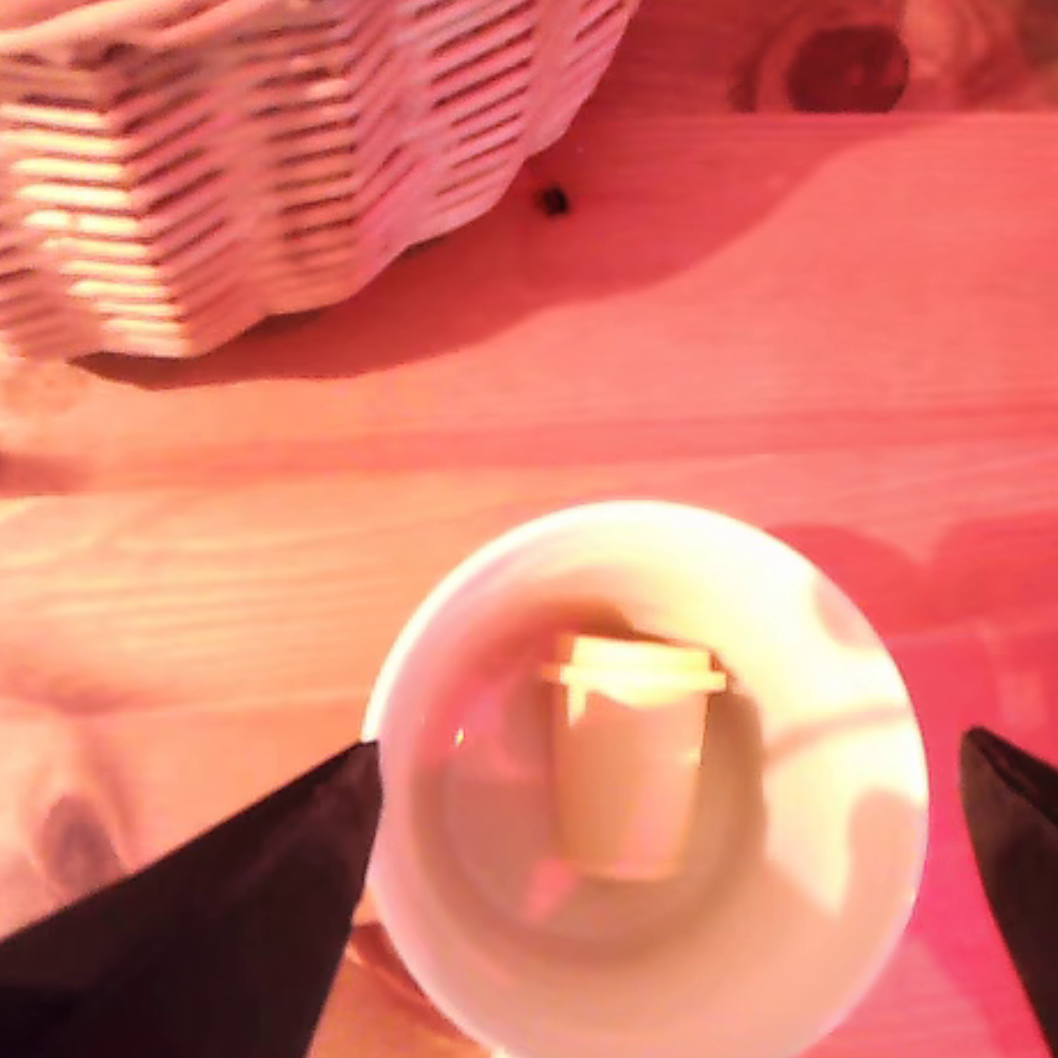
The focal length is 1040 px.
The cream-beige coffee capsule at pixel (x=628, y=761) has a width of 2.7 cm.
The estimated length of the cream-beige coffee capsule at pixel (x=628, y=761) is 4.2 cm.
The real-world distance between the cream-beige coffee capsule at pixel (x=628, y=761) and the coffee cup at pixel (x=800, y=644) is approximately 4.0 cm.
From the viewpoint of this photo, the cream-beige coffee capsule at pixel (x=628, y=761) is 18.4 cm away.
